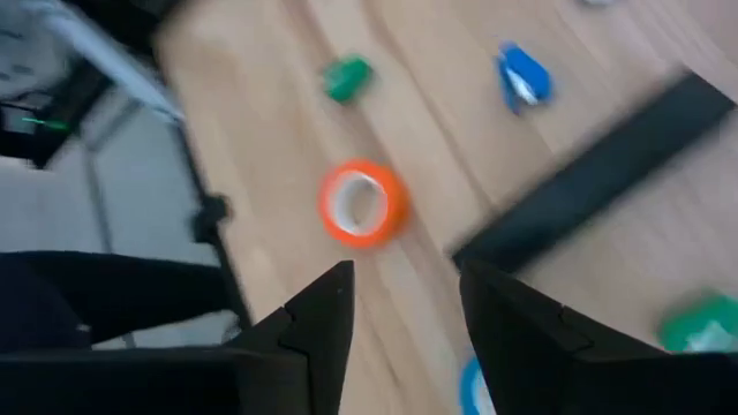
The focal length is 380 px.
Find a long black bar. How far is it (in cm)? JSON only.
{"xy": [667, 126], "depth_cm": 16.7}
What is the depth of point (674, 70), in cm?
19.9
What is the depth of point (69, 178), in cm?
213.0
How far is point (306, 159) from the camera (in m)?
0.31
